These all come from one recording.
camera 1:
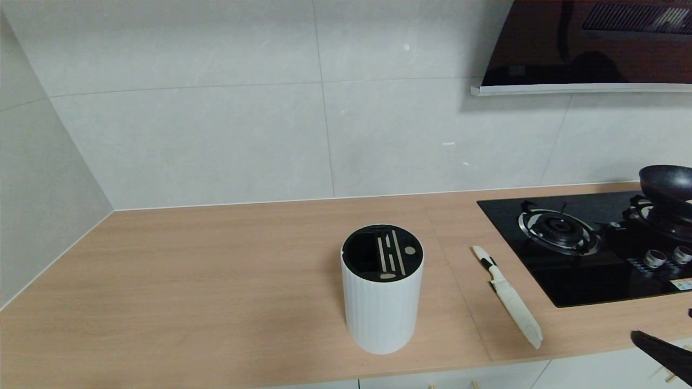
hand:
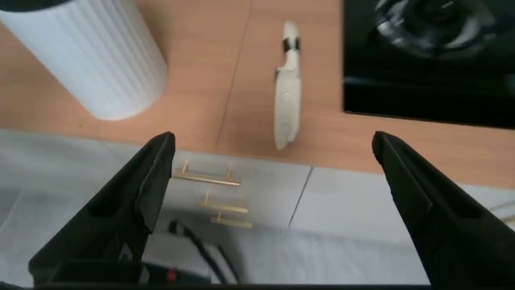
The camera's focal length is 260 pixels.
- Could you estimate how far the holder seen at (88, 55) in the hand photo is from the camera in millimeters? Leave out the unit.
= 325
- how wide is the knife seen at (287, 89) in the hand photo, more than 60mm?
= No
